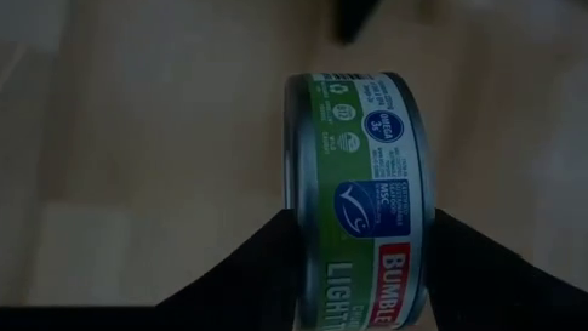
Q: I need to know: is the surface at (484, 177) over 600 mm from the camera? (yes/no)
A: no
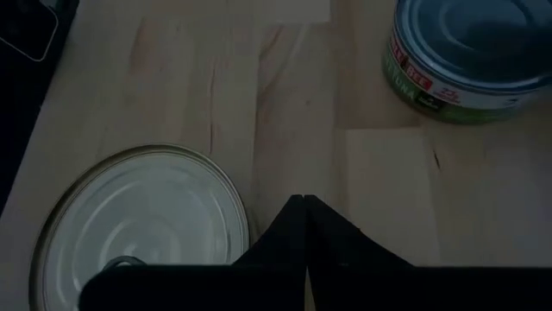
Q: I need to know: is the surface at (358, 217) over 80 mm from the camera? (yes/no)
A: yes
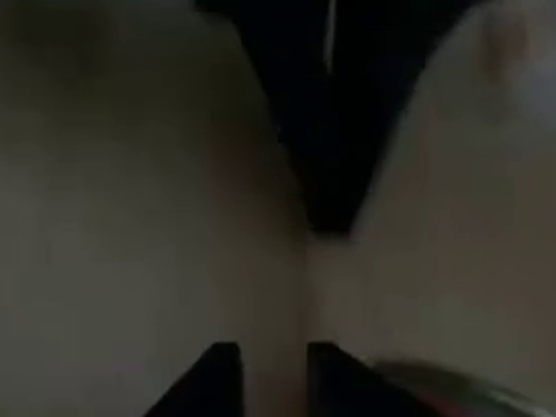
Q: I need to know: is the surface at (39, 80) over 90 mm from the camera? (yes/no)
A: yes
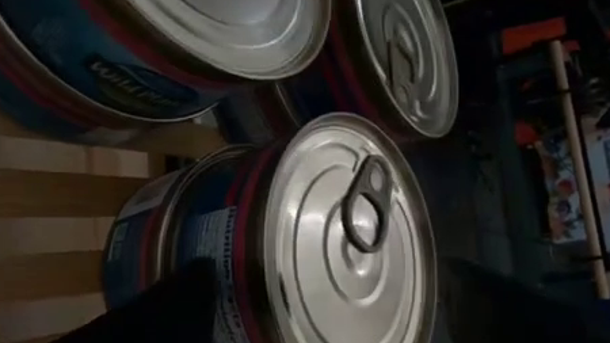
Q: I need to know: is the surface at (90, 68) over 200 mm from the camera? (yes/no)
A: no
